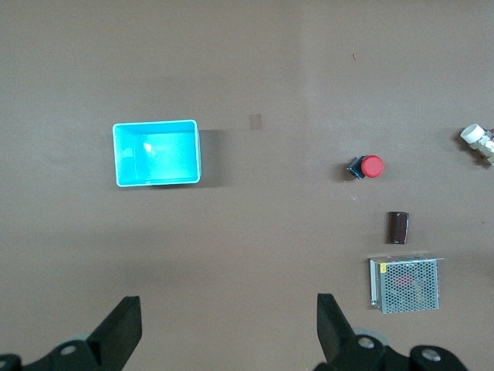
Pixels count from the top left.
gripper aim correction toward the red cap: right by 22.3 cm, then up by 7.1 cm
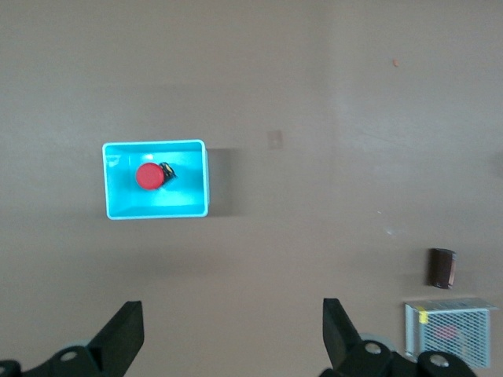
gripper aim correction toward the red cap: left by 13.5 cm, then up by 6.5 cm
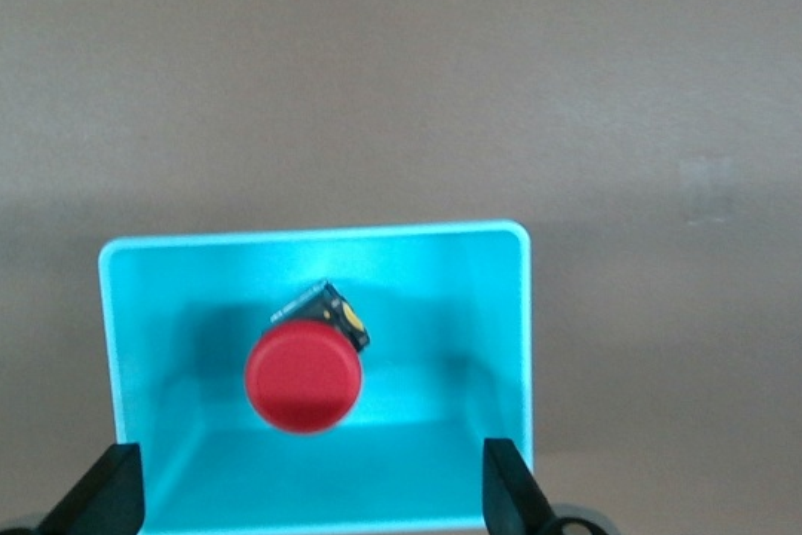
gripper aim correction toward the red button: left by 0.6 cm, then up by 1.6 cm
